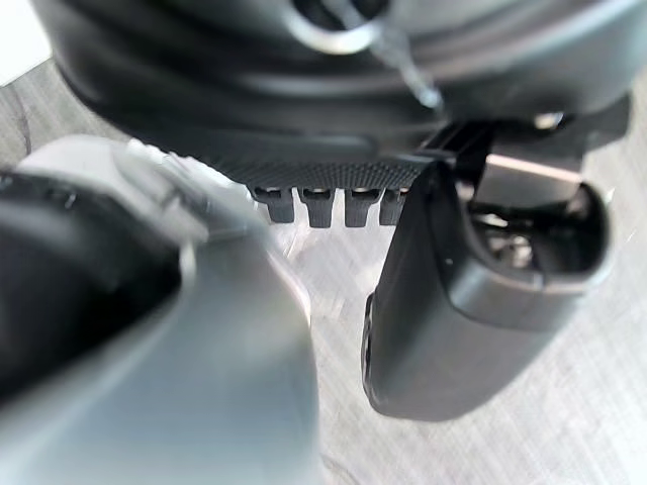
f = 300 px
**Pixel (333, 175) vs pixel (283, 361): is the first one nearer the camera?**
Yep

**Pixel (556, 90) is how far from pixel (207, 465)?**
Around 9.7 centimeters

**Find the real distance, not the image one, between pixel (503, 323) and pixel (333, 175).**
Around 5.1 centimeters

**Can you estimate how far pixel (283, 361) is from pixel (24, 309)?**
Around 6.6 centimeters

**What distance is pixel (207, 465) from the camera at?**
Around 7.0 centimeters

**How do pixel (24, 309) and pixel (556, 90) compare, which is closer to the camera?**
Pixel (556, 90)

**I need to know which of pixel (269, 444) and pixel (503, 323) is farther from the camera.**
Pixel (269, 444)

